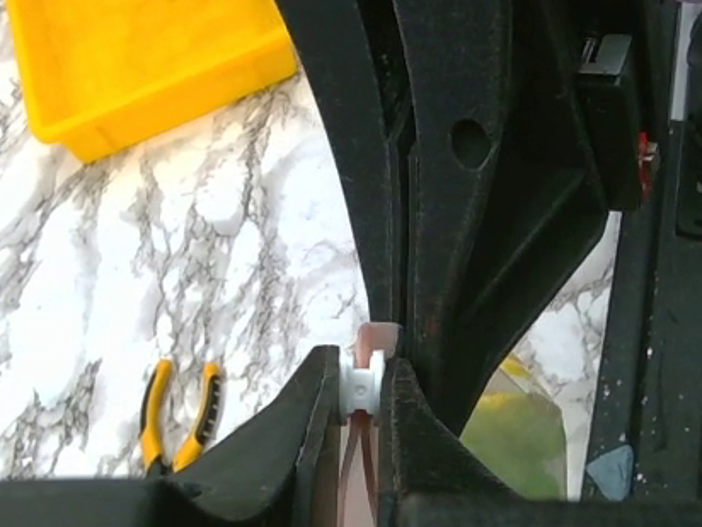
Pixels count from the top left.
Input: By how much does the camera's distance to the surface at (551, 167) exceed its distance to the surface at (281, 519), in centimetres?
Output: 9.9
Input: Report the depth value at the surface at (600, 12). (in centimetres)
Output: 13.7
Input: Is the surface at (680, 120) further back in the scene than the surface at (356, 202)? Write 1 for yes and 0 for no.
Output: 1
